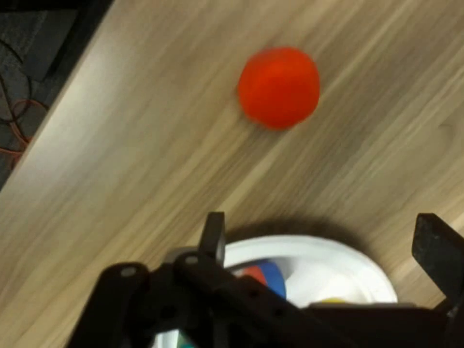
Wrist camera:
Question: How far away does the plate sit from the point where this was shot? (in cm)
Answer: approx. 26.9 centimeters

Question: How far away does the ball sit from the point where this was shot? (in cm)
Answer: approx. 17.7 centimeters

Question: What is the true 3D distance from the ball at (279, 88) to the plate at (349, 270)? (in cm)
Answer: approx. 15.9 centimeters

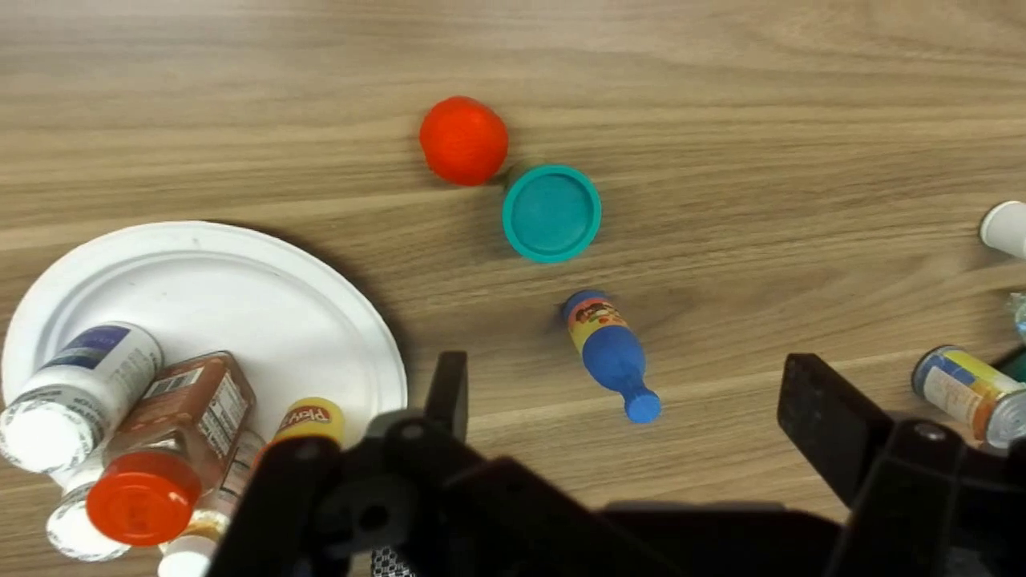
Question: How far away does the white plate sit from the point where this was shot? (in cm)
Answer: approx. 34.1 centimeters

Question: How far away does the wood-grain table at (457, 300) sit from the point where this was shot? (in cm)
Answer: approx. 36.6 centimeters

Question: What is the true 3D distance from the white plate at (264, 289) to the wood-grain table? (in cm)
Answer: approx. 11.2 centimeters

